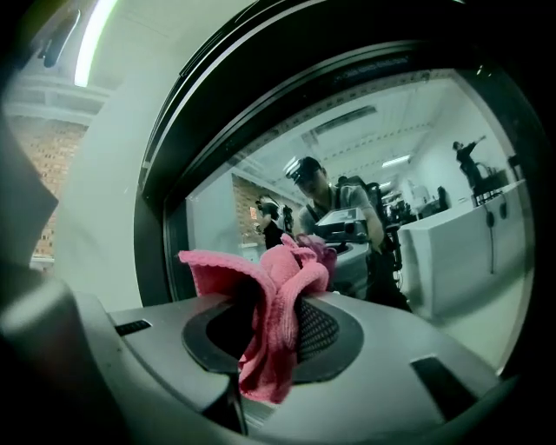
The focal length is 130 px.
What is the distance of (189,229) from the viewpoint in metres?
0.439

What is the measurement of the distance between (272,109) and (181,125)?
6.11 inches

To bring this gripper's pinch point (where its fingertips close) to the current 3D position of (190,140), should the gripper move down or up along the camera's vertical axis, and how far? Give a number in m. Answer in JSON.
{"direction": "up", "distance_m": 0.205}

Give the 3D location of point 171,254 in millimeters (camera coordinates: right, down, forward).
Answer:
(-341, 109, 357)

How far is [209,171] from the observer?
30.5 centimetres

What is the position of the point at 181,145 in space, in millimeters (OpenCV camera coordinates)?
(-184, -146, 201)

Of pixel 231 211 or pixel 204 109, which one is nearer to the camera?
pixel 204 109

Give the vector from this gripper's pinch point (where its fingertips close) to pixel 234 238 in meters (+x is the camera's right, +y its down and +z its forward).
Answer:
(-0.207, 0.037, 0.545)

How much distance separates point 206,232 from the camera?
51.0 centimetres

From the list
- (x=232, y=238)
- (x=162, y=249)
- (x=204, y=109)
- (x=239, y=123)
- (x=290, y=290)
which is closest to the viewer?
(x=290, y=290)

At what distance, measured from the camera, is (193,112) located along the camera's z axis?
0.148 meters

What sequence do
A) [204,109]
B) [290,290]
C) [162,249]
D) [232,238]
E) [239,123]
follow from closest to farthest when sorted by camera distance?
[290,290], [204,109], [239,123], [162,249], [232,238]

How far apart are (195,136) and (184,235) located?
352 millimetres

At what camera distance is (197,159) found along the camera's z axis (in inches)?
9.87

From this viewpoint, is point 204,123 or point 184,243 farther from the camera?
point 184,243

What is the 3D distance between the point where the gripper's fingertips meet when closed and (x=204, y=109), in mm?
250

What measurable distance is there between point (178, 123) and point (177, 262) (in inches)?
15.74

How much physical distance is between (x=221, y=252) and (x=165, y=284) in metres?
0.270

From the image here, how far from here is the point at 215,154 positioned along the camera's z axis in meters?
0.251

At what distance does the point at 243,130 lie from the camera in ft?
0.692

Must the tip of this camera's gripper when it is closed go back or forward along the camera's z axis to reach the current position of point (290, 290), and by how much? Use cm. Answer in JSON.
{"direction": "back", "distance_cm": 2.9}

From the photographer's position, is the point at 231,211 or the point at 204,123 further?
the point at 231,211

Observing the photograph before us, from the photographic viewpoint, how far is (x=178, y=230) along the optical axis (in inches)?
15.69

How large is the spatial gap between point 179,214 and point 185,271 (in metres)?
0.205

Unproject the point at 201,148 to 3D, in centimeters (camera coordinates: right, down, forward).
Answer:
(-15.1, -14.7, 22.4)

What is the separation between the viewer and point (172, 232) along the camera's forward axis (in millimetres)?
378

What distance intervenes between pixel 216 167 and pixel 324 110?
0.873 ft
